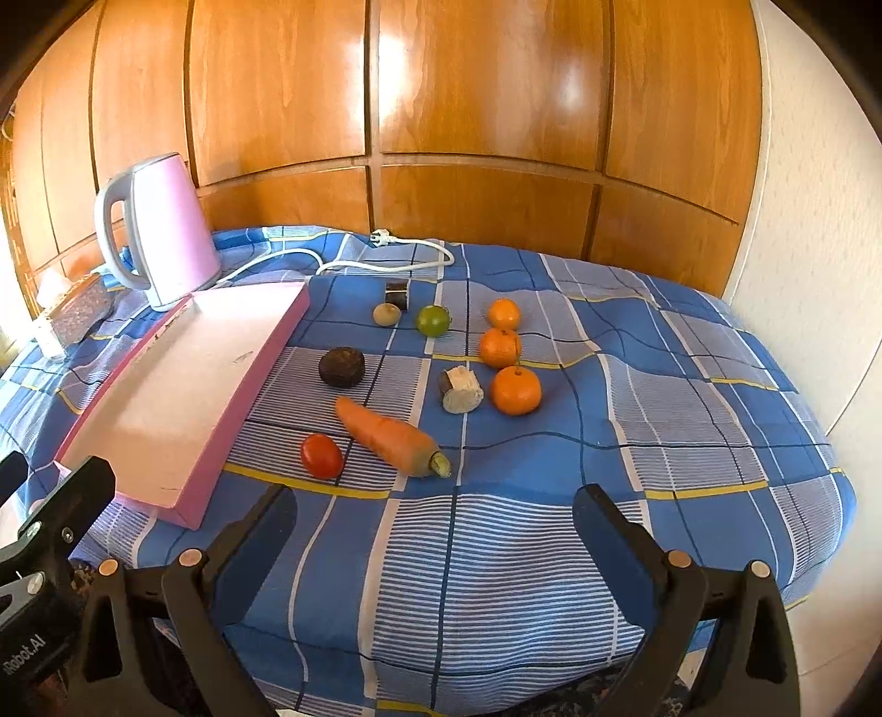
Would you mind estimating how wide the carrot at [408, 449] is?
2.8 centimeters.
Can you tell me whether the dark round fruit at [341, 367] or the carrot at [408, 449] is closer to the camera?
The carrot.
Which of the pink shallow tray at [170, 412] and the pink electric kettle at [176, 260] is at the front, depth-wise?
The pink shallow tray.
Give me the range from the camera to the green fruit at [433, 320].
33.0 centimeters.
